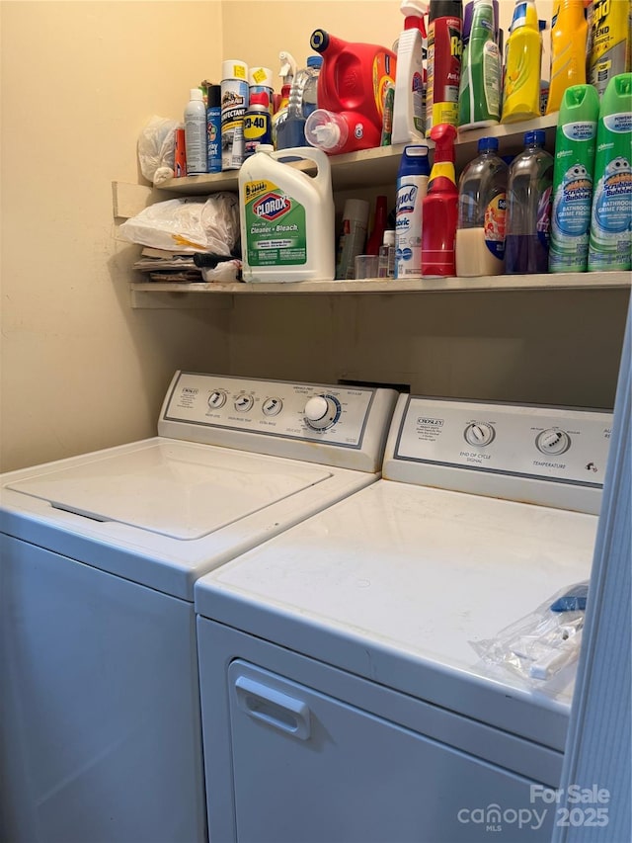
[INFO] the washer lid @ (174, 487) distance from viewpoint: 143 cm
[INFO] the cleaning supply bottle @ (573, 179) observed depth: 121 cm
[INFO] real distance the cleaning supply bottle @ (573, 179) to the clorox bleach bottle @ (286, 217): 54 cm
